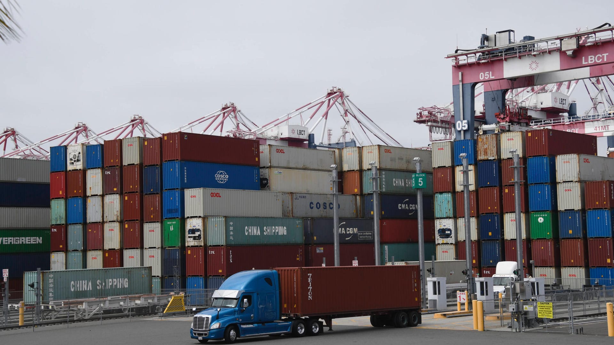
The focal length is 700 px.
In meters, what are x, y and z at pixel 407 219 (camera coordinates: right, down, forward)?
(8.19, 3.88, 56.97)

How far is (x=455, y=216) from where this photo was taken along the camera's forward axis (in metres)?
53.8

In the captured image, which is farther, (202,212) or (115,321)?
(202,212)

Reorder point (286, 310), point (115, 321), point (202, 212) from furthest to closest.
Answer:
1. point (202, 212)
2. point (115, 321)
3. point (286, 310)

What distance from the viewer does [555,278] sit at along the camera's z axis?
4794cm

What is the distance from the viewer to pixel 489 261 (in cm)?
5122

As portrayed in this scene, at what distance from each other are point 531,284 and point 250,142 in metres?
23.3

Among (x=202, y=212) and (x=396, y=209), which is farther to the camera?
(x=396, y=209)

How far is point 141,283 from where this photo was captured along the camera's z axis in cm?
4362

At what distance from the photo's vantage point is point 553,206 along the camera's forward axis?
161 feet

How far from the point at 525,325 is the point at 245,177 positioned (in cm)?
2809

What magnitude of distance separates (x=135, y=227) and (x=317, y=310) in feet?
85.8

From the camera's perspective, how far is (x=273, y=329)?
25828mm

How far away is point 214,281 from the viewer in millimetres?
44594

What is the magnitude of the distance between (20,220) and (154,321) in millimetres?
23948

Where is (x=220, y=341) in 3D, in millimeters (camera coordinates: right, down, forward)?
(-3207, 6267, 25766)

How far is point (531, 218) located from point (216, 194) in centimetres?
2225

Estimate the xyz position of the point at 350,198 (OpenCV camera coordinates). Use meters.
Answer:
(3.53, 2.12, 55.94)

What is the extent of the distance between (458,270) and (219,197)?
1785 centimetres

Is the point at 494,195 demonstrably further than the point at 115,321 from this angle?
Yes

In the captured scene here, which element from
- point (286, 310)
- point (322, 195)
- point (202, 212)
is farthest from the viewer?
point (322, 195)

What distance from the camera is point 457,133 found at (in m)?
58.2

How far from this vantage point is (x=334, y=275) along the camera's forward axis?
27109 millimetres
